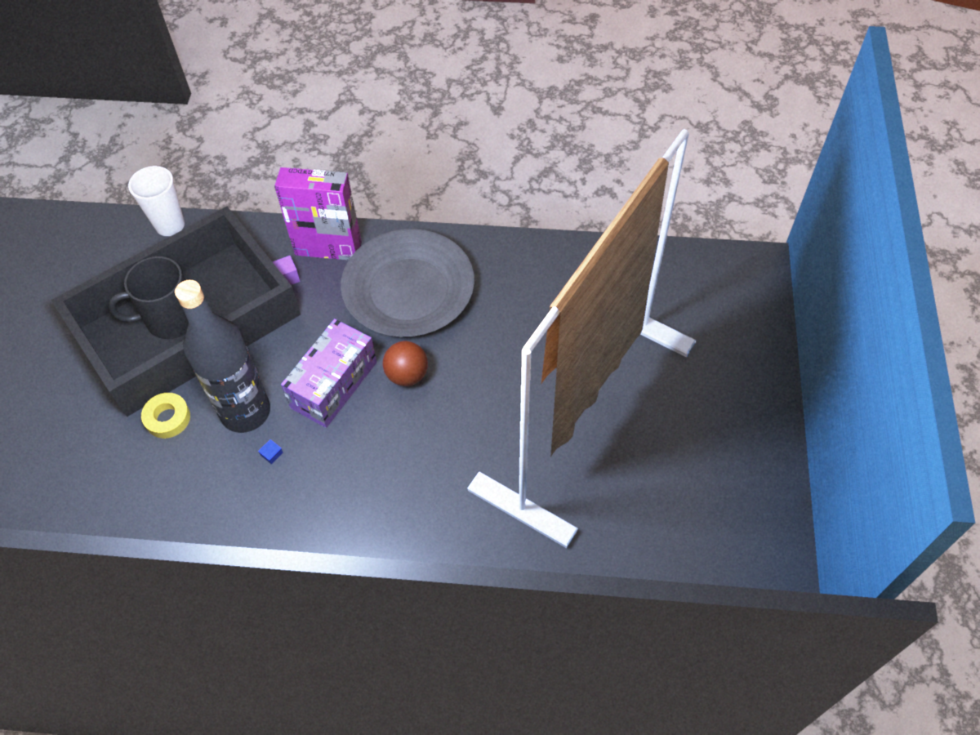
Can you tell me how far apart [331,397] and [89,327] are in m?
0.43

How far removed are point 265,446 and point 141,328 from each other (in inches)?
12.06

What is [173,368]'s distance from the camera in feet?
4.69

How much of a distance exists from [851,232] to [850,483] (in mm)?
323

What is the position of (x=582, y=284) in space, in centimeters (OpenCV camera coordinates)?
(9.9, -8.9, 104.1)

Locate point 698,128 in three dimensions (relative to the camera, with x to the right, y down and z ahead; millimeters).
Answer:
(619, -708, 2889)

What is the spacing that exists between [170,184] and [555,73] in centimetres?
175.8

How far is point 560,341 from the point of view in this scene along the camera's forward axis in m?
1.07

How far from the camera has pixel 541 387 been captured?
57.25 inches

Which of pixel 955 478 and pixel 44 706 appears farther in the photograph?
pixel 44 706

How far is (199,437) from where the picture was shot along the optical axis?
4.658ft

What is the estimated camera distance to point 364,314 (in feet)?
4.95

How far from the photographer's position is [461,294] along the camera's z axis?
152.5 centimetres

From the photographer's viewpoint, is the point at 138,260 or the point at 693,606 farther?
the point at 138,260

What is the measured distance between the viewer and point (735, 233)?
8.791 ft

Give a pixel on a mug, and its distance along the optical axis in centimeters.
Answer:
(153, 286), 151.2 centimeters

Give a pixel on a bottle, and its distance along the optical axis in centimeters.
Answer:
(222, 363), 126.8 centimeters

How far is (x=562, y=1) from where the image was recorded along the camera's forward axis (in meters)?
3.20

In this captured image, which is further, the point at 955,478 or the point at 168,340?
the point at 168,340
